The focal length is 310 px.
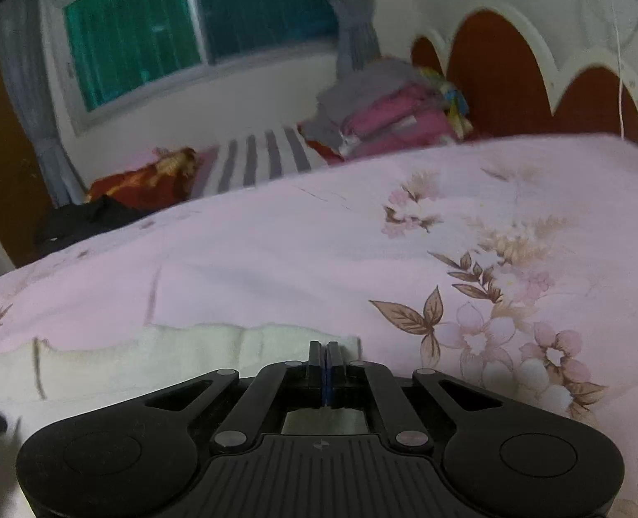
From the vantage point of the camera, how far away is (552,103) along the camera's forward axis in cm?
66.7

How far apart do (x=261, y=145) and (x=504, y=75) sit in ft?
3.650

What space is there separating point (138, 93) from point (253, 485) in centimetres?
189.5

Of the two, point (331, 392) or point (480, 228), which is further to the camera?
point (480, 228)

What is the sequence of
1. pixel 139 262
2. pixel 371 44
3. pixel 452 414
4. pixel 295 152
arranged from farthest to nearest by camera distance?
pixel 371 44 > pixel 295 152 > pixel 139 262 > pixel 452 414

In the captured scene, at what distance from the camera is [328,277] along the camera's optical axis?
22.2cm

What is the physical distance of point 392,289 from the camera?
20.5 cm

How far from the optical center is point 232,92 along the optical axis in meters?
1.462

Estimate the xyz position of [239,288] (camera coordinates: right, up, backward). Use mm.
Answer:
(-59, -21, -225)

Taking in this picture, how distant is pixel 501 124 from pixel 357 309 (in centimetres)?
114.8

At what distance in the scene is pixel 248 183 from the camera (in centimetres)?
107.2

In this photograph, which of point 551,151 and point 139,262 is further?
point 551,151

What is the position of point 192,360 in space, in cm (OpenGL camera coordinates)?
(-8.1, -6.4, -17.8)

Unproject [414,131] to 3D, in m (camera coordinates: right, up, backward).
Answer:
(0.338, 0.459, -1.003)

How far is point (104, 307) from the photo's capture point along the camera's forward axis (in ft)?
0.755

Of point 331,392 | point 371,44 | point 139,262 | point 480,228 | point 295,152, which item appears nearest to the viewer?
point 331,392

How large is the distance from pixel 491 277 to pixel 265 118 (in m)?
1.645

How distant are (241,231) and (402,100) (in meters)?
1.010

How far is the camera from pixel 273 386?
0.267ft

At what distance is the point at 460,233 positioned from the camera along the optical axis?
0.240m

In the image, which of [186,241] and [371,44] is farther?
[371,44]

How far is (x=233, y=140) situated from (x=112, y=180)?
69.1 centimetres

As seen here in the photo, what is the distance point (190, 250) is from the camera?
0.275 metres
